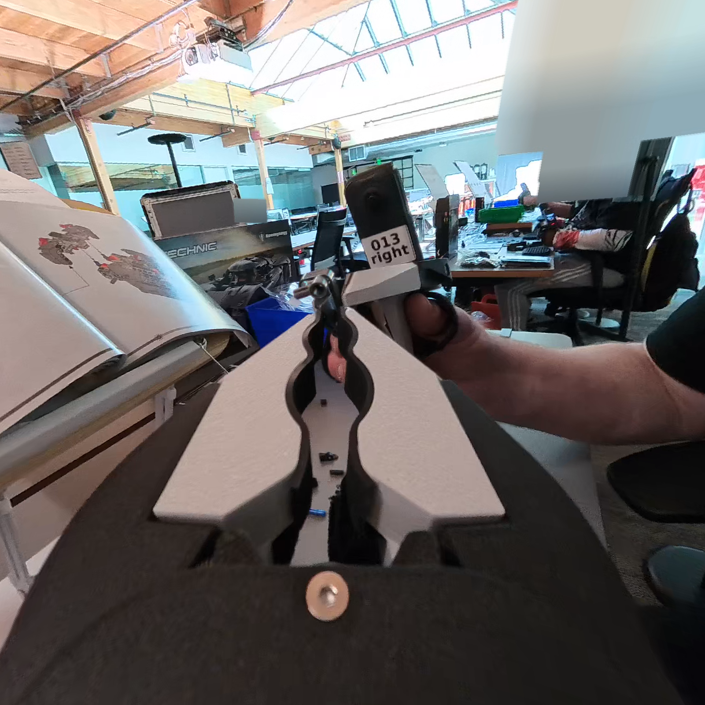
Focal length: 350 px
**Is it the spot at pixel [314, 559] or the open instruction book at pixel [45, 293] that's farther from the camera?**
spot at pixel [314, 559]

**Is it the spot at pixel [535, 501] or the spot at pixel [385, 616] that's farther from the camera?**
spot at pixel [535, 501]

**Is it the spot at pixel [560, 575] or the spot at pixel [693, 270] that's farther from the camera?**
spot at pixel [693, 270]

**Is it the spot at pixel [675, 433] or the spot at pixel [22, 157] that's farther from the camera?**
spot at pixel [22, 157]

